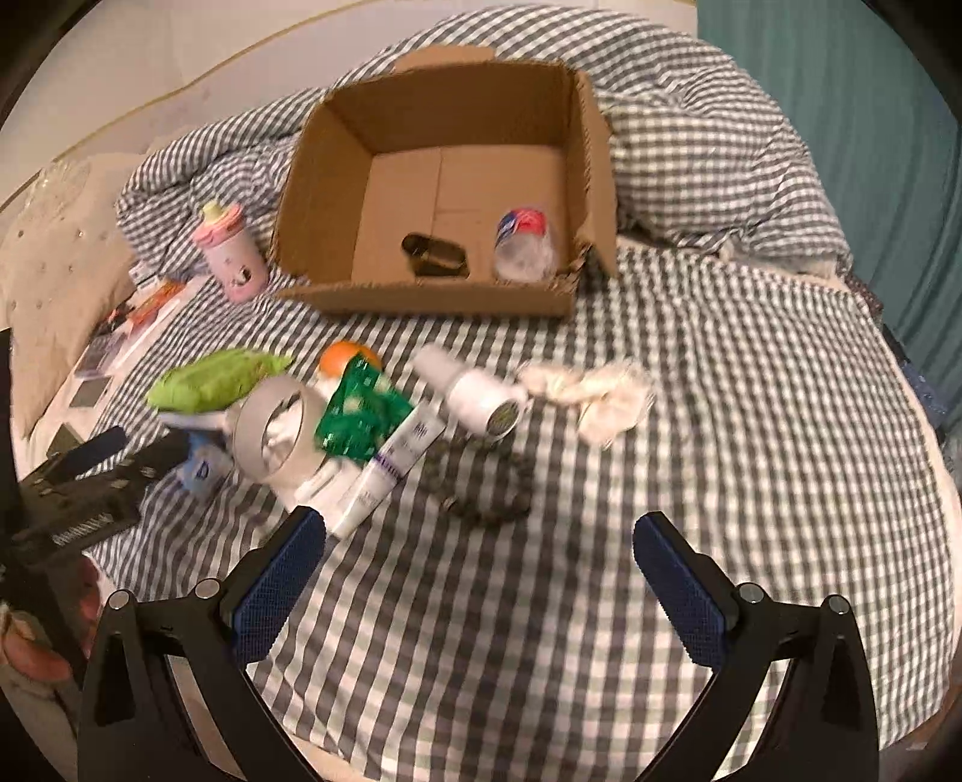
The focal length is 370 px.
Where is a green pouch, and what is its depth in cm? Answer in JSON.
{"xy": [365, 411], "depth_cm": 25.3}
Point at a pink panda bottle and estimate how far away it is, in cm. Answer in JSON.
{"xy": [232, 256], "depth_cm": 41.2}
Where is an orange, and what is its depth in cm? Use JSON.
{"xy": [335, 357], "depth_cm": 29.1}
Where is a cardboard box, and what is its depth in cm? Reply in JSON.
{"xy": [456, 139], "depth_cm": 38.1}
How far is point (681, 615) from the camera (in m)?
0.07
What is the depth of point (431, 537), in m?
0.23
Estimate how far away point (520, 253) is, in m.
0.30
